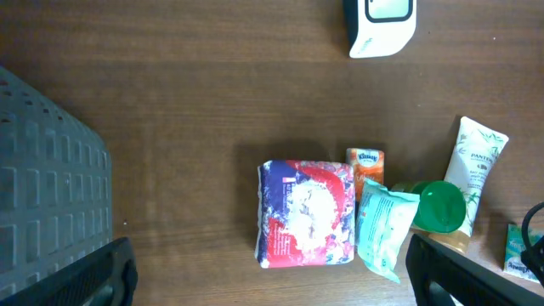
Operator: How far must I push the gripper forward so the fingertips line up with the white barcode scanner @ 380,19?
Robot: 14 inches
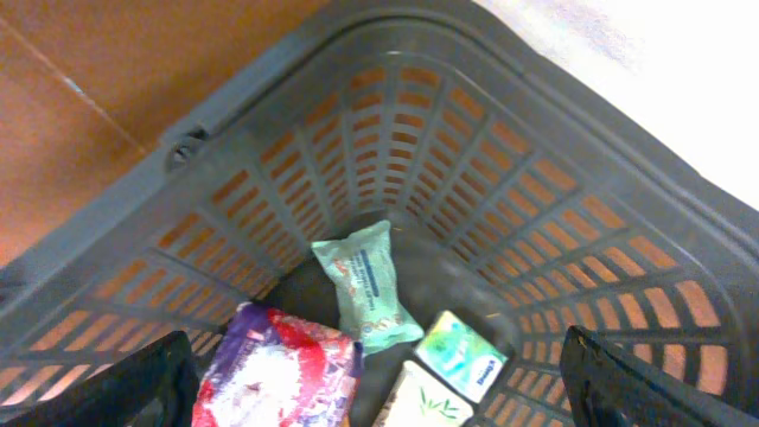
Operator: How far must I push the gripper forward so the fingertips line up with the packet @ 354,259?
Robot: 10 inches
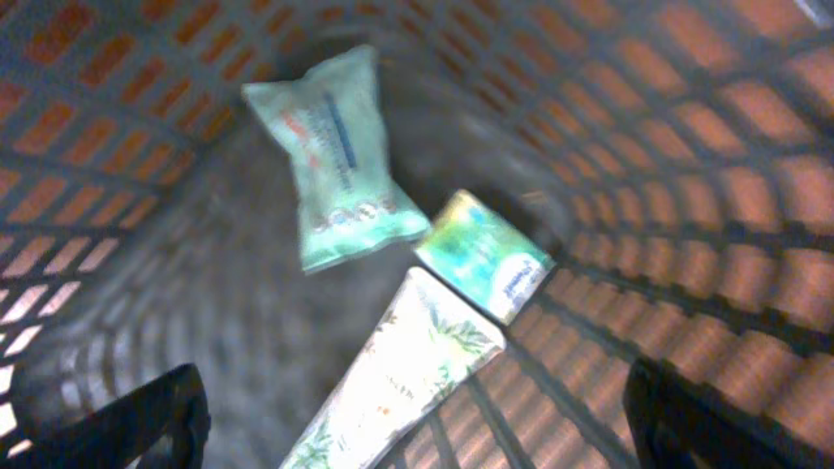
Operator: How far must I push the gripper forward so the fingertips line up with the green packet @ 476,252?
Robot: 6 inches
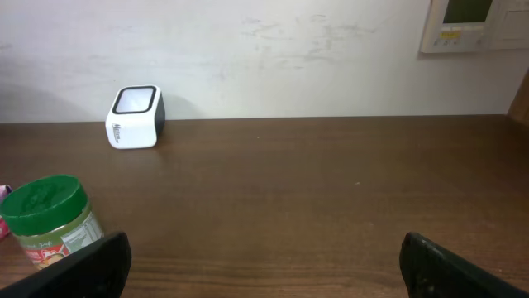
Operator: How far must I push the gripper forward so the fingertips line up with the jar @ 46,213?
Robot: 5 inches
